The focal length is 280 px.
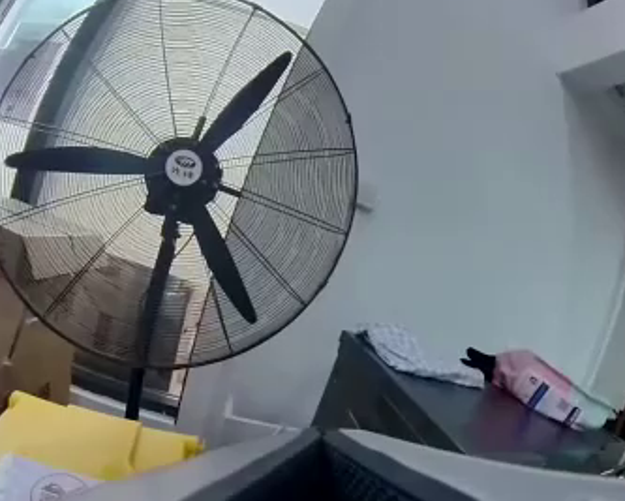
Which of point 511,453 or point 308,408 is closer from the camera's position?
point 511,453

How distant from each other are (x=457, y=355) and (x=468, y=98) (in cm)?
104.9

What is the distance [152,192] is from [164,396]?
108.5cm

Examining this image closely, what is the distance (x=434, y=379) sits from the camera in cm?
45.2

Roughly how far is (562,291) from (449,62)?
1.249 metres

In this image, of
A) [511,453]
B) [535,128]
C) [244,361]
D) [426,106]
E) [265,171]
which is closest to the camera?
[511,453]

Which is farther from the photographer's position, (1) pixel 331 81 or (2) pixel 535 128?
(2) pixel 535 128

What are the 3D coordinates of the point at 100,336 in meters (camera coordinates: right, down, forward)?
(-0.412, 0.153, 0.458)

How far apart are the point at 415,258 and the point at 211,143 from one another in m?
0.753

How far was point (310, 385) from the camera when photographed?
902 mm

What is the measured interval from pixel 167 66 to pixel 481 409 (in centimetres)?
81.6

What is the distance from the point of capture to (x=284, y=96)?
579 mm

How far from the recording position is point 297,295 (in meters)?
0.638

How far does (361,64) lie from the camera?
0.907m

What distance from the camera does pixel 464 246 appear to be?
3.349 feet

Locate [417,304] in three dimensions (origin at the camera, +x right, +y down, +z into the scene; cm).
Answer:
(38.8, 19.4, 98.5)

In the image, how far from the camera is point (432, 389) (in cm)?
40.3

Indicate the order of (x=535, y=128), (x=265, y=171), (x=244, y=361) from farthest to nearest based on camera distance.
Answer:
1. (x=535, y=128)
2. (x=244, y=361)
3. (x=265, y=171)

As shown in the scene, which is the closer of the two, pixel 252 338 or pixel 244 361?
pixel 252 338

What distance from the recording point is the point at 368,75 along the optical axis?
2.999 ft

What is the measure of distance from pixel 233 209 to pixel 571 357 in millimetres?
2008

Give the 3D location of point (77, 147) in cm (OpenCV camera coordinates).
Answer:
(-40.8, -19.5, 41.6)

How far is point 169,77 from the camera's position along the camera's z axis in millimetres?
478
